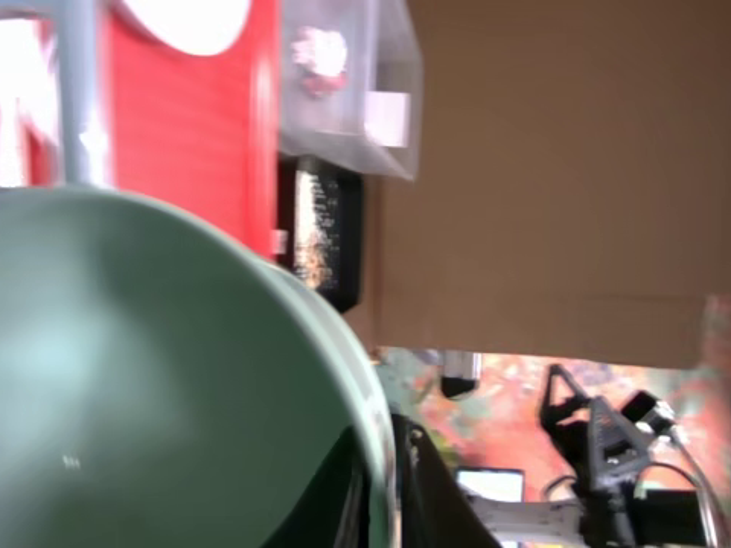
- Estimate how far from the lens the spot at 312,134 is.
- 471 millimeters
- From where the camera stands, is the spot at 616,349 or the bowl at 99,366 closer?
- the bowl at 99,366
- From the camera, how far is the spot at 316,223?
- 604 millimeters
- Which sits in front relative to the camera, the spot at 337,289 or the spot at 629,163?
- the spot at 337,289
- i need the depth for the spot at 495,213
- 951 millimeters
